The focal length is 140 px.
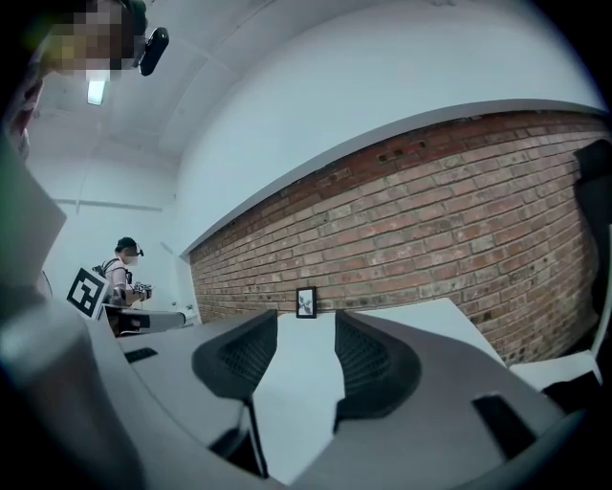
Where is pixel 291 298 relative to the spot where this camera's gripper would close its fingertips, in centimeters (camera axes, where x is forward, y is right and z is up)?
(66.2, -8.2, -25.3)

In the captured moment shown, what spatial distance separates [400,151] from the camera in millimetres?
492

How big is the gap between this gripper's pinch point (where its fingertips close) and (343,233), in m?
0.56

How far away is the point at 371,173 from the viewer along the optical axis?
1.842 feet

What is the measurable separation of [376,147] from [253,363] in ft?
2.52

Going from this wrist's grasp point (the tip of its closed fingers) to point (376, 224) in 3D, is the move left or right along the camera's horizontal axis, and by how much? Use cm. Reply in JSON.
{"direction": "right", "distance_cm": 29.1}

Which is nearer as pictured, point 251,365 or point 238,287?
point 251,365

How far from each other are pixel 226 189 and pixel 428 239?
1167 mm

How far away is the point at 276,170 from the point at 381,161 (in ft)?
1.58

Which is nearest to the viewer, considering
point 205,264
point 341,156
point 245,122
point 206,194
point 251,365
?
point 251,365

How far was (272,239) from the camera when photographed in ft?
2.77

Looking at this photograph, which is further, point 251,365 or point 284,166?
point 284,166

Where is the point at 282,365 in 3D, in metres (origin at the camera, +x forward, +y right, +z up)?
(0.332, -0.070, -0.344)

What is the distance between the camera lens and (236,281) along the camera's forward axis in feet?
3.40

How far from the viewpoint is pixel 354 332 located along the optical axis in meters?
0.07

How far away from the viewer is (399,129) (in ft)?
1.39

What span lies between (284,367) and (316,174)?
79.6 cm

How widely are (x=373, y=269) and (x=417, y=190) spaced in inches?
14.37

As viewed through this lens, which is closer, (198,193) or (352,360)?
(352,360)

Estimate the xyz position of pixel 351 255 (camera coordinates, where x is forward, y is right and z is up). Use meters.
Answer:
(0.607, 0.191, -0.052)

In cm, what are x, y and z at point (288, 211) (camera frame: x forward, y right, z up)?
(78.5, -10.5, 17.8)

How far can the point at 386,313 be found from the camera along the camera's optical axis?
1.581ft

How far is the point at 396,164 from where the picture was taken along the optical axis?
50.5 cm

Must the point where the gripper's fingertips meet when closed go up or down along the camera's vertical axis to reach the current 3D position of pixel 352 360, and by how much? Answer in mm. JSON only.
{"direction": "down", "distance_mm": 17}

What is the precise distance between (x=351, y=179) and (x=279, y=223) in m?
0.45

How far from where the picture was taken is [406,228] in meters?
0.49

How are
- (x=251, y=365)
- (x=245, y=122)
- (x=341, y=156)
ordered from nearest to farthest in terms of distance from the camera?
1. (x=251, y=365)
2. (x=341, y=156)
3. (x=245, y=122)
